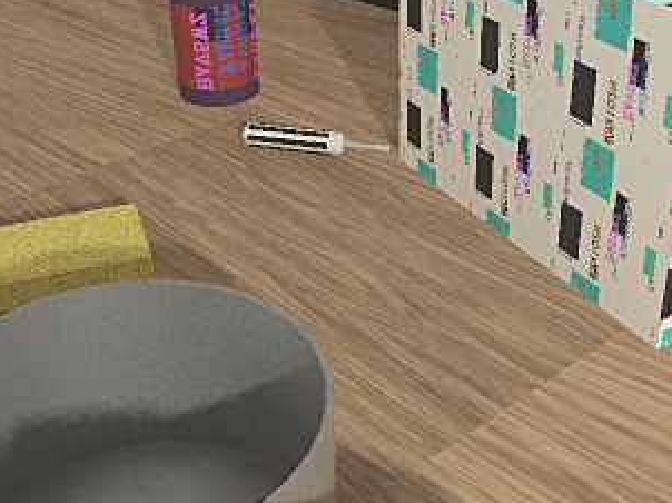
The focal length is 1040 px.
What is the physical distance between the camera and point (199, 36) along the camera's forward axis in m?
0.84

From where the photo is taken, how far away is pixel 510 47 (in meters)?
0.61

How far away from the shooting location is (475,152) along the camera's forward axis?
26.79 inches

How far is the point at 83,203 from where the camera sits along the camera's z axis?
2.413 feet

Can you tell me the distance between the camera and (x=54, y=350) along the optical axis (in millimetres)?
474

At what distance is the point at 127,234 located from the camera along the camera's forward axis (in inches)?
25.20

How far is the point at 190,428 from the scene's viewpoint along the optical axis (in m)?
0.51

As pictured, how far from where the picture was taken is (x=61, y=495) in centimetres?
48.6

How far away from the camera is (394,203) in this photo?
72.1 cm
